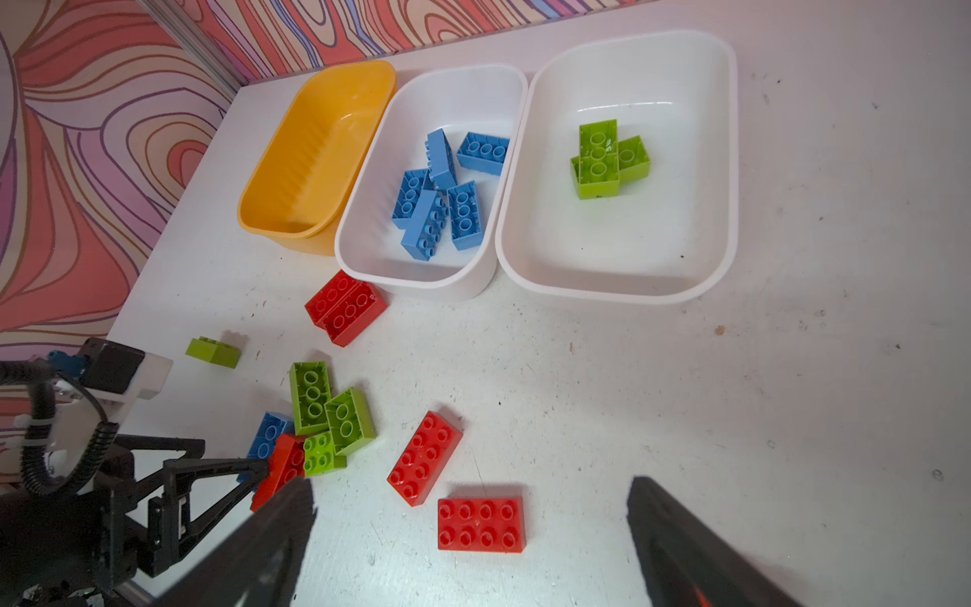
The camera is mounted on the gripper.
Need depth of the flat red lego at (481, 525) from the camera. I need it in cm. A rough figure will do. The depth is 25 cm.
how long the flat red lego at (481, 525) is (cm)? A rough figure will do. I make the flat red lego at (481, 525) about 7 cm.
